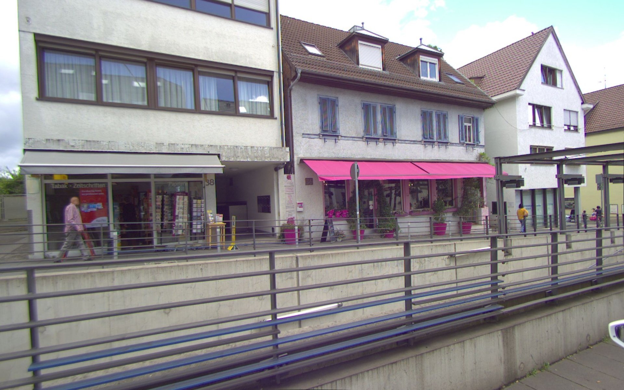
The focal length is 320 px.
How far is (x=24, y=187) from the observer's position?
29.3 ft

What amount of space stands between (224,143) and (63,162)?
182 inches

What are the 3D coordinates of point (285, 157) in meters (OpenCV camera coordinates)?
(-1.08, -1.39, 11.74)

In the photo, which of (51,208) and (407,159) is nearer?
(51,208)

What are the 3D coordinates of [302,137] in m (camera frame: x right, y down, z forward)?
(-0.49, -2.36, 13.25)

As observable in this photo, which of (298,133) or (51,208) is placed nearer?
(51,208)

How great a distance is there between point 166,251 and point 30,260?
10.8 ft

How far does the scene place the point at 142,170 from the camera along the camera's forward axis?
8725mm

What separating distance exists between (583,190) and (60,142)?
142 ft

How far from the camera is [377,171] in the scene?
44.2 ft

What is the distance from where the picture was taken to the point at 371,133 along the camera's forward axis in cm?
1500

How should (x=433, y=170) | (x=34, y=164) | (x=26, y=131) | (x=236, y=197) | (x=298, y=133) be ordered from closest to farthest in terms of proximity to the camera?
(x=34, y=164) < (x=26, y=131) < (x=298, y=133) < (x=433, y=170) < (x=236, y=197)

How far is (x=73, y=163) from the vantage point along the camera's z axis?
807cm

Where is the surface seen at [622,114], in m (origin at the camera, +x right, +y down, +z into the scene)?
(30.20, -7.84, 31.36)

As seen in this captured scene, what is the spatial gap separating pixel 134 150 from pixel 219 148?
2.48 m

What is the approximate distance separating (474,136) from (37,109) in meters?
19.7

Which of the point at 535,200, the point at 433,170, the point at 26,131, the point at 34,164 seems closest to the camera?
the point at 34,164

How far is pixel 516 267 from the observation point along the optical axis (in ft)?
26.3

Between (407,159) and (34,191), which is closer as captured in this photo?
(34,191)

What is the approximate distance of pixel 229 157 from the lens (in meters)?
10.8

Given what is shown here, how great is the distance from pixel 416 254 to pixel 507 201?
59.0 ft

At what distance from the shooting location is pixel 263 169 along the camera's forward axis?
13.6m

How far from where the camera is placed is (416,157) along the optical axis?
16.4 metres
